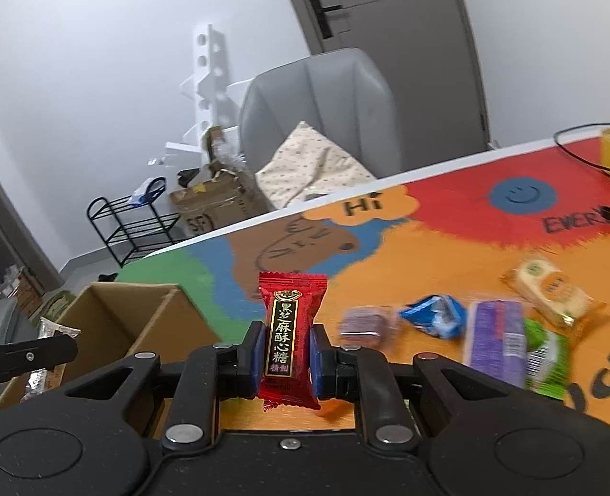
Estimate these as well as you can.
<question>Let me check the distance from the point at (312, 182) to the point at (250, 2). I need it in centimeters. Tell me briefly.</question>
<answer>Looks like 121.0 centimetres.</answer>
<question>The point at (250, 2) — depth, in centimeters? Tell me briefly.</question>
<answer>Estimated at 150.5 centimetres.</answer>
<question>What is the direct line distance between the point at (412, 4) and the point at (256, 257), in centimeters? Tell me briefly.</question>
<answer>About 171.9 centimetres apart.</answer>
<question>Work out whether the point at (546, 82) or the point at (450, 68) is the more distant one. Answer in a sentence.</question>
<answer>The point at (450, 68) is the more distant one.</answer>
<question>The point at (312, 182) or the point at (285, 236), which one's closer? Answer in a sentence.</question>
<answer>It looks like the point at (285, 236) is nearer.</answer>
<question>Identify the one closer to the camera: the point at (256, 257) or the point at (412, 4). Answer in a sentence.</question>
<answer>The point at (256, 257) is closer to the camera.</answer>
